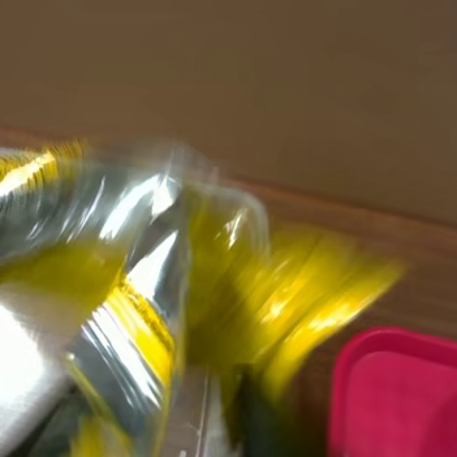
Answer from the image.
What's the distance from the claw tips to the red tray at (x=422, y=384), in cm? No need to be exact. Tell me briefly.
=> approx 28 centimeters
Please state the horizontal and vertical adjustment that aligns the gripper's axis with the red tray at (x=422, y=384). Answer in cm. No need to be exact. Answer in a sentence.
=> You'd move 18 centimeters to the right and 15 centimeters down.
